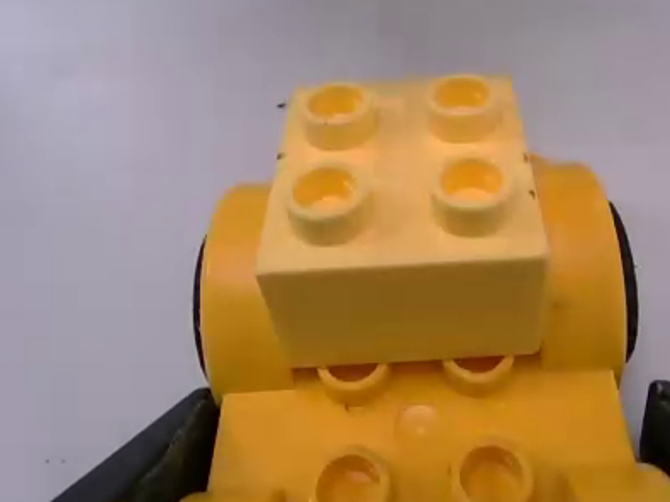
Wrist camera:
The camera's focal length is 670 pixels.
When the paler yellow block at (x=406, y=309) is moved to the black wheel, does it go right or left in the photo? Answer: right
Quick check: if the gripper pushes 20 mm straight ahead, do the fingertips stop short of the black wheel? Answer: No.
